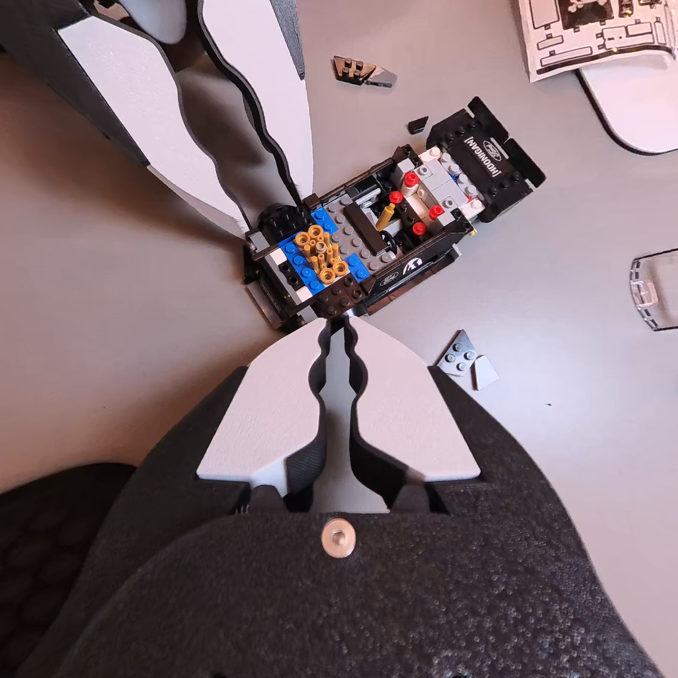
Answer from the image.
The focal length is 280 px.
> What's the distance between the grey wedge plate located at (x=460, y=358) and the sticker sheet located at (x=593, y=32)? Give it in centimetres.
25 centimeters
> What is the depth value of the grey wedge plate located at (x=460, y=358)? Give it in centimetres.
17 centimeters
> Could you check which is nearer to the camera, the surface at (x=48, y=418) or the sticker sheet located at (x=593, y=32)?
the surface at (x=48, y=418)
